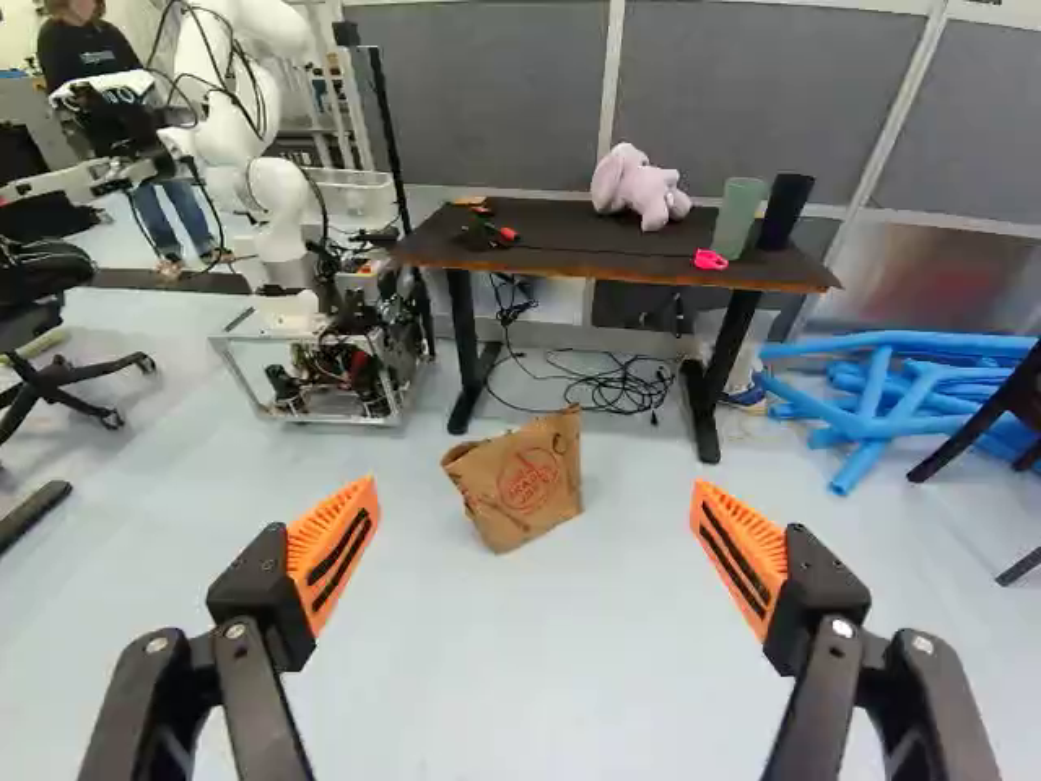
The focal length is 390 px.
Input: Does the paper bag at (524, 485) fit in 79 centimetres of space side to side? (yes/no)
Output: yes
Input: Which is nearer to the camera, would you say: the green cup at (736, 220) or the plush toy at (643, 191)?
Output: the green cup
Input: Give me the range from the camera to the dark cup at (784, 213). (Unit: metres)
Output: 0.97 metres
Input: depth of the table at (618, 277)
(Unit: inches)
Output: 37 inches
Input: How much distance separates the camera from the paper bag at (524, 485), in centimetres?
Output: 103 centimetres
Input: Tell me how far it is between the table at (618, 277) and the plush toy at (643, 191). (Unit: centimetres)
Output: 37 centimetres
